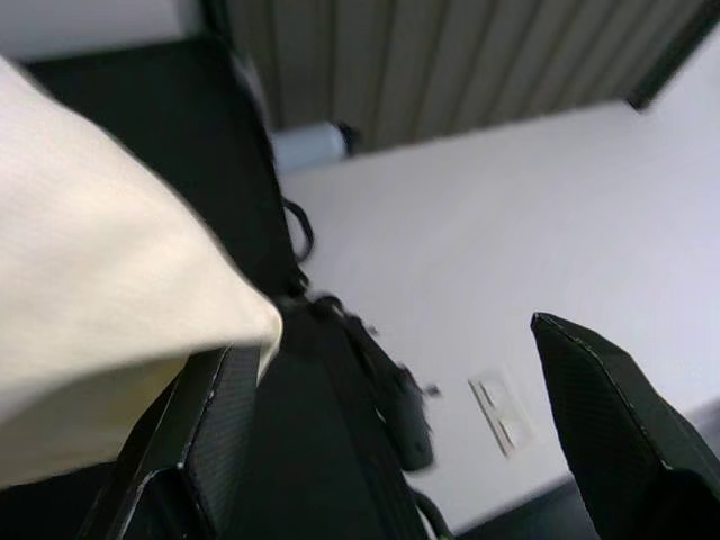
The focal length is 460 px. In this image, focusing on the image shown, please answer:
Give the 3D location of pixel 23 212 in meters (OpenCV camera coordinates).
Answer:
(-0.053, -0.009, 0.074)

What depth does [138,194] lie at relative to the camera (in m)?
0.087

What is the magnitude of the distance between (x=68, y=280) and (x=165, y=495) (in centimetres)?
3.7

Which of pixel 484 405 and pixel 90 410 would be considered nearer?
pixel 90 410

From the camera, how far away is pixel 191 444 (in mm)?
70

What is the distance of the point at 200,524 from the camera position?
0.070 metres

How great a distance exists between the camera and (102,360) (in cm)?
7.7

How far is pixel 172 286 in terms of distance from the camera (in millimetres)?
85

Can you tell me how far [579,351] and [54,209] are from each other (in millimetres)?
96

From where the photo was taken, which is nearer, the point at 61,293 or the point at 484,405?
the point at 61,293

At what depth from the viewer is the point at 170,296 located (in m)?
0.084

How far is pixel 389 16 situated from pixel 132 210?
3.075 ft

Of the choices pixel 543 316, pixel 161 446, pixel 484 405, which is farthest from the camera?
pixel 484 405

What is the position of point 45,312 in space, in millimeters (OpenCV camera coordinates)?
(-49, 7, 73)

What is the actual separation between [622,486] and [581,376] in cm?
1.9

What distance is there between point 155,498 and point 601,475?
0.074m

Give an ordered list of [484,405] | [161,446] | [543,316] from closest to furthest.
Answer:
1. [161,446]
2. [543,316]
3. [484,405]

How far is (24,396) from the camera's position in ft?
0.240

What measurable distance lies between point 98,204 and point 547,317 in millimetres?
95

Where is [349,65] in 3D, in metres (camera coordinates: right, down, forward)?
(-0.013, -0.416, 0.942)

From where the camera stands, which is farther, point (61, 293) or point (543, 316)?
point (543, 316)

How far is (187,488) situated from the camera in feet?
0.222

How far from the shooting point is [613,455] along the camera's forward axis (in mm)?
78
